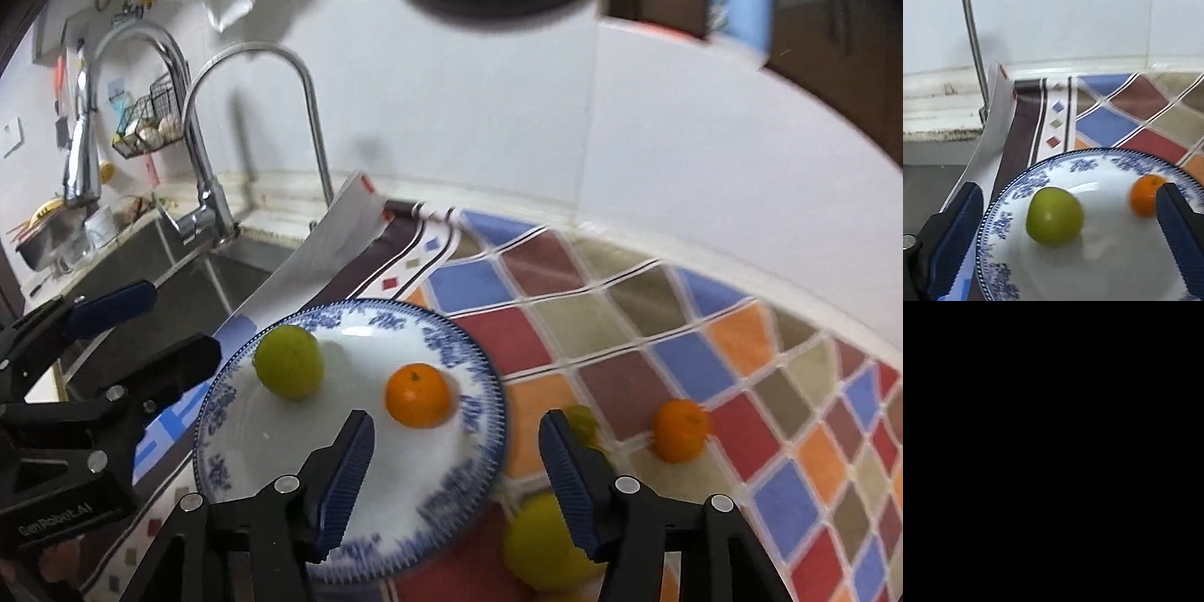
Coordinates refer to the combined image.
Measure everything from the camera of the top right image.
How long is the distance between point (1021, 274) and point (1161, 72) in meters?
0.325

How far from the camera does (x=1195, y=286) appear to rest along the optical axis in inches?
2.64

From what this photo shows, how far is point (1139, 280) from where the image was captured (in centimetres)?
20.2

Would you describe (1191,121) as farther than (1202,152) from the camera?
Yes

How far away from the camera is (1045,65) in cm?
39.7

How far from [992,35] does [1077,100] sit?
0.507 feet

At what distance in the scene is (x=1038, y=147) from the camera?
341 mm

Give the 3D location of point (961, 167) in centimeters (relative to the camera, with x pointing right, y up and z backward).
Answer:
(-12.1, -2.4, -35.5)

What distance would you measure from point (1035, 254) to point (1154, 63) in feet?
1.049

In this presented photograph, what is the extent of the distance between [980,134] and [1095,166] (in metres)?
0.180

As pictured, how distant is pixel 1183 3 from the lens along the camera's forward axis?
32.4cm

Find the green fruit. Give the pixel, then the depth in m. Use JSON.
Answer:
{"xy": [1054, 216], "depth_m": 0.216}

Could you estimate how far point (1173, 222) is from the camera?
3.60 inches

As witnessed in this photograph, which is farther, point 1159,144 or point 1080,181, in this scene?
point 1159,144

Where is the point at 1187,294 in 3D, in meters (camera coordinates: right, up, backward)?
(0.101, -0.116, -0.179)

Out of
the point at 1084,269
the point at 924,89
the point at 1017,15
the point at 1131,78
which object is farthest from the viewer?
the point at 924,89

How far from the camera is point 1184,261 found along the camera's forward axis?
7.8cm

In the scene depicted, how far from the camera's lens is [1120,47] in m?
0.376
